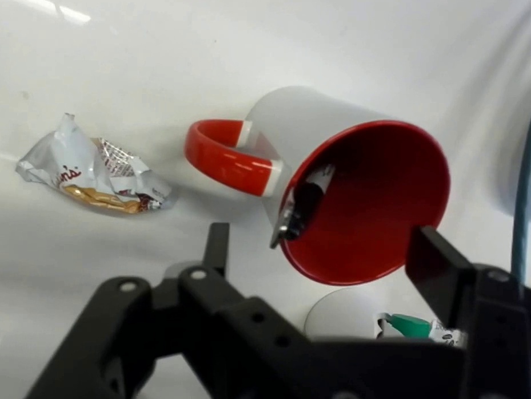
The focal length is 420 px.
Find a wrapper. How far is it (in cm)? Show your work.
Location: (79, 164)
Opposite edges: (38, 141), (147, 209)
Size in the image = sqrt((147 - 38)**2 + (209 - 141)**2) = 128 px
Real size ~ 7.1 cm
Distance from the camera = focal length * real size / size in the image = 420 * 7.1 / 128 = 23.3 cm
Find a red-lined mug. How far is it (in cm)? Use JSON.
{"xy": [304, 131], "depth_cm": 20.3}
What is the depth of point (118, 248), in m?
0.304
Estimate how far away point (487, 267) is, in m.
0.127
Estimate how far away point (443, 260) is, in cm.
13.5
